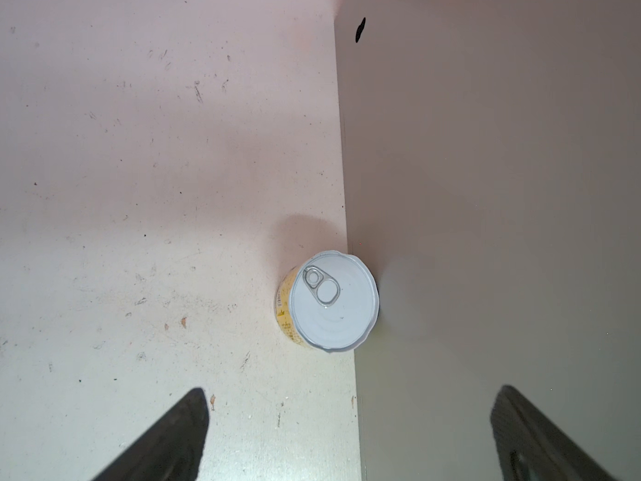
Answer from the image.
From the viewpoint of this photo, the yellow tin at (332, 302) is 24.4 cm away.
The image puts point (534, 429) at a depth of 7.2 cm.
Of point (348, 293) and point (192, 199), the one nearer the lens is point (348, 293).
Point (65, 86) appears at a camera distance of 27.5 cm.
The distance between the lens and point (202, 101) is 30.8 cm.
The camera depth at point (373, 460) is 26.4 cm.
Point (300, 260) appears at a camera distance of 30.5 cm.
